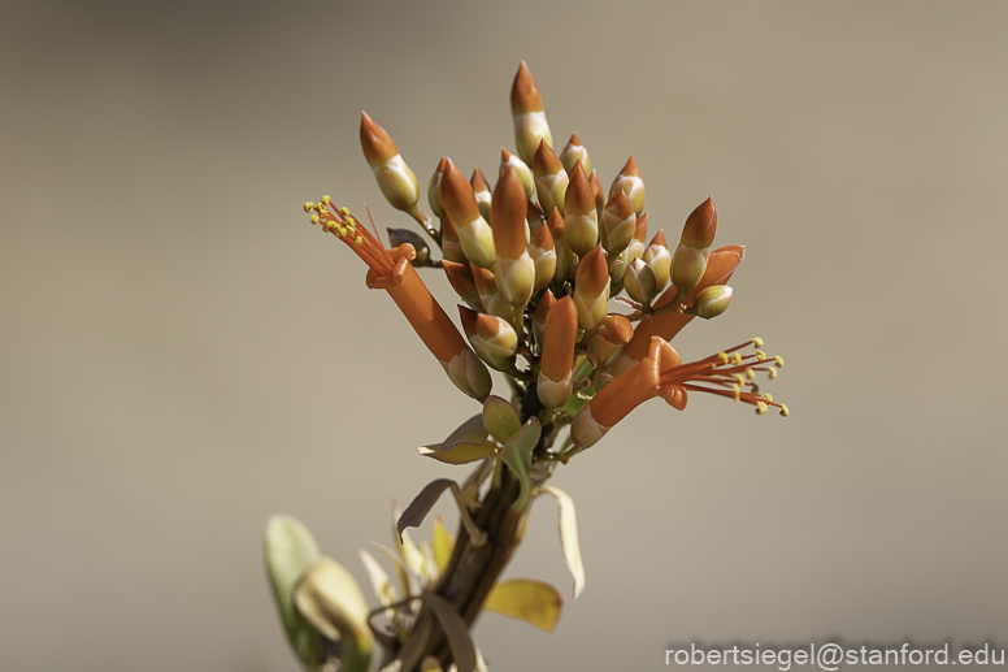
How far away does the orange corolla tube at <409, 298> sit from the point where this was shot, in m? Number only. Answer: 0.132
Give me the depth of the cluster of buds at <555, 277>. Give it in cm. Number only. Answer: 13.1
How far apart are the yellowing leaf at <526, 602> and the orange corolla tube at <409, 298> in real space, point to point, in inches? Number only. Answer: 2.0
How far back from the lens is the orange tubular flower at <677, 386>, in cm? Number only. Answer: 12.5
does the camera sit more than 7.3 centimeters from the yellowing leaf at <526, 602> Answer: Yes
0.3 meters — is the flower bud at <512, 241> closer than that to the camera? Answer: Yes
